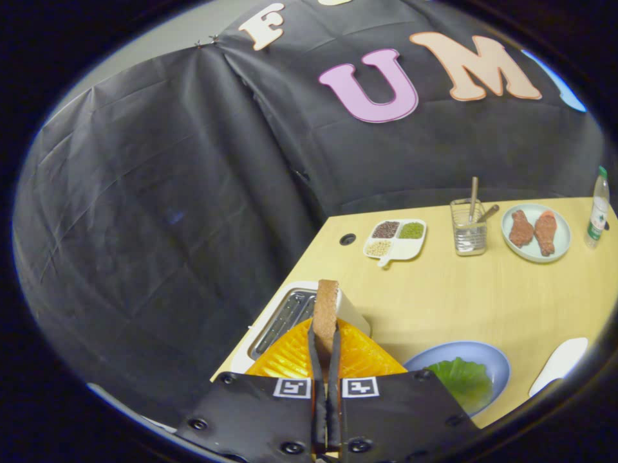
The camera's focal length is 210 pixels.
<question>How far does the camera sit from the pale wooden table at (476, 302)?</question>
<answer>10.7 inches.</answer>
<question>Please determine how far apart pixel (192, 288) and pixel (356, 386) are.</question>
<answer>27.2 inches.</answer>
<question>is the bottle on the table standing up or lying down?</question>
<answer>standing upright</answer>
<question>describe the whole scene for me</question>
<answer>A wide fisheye view shows a gripper with orange fingers holding a brown slice beside a white toaster on a light wooden table. Around the table are a divided white dish of small ingredients, a clear container with utensils, a round plate with two reddish-brown pieces that look like meat, a bottle, and a blue dish of leafy greens. Black sheeting with big colourful cut-out letters hangs behind it all.</answer>
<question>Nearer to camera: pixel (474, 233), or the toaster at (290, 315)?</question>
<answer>The toaster at (290, 315).</answer>
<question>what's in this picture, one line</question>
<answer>A gripper holds a brown, bread-like slice near a white toaster on a pale wooden table set with various foods, with a black curtain behind.</answer>
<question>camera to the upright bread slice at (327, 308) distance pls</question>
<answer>4.9 inches.</answer>
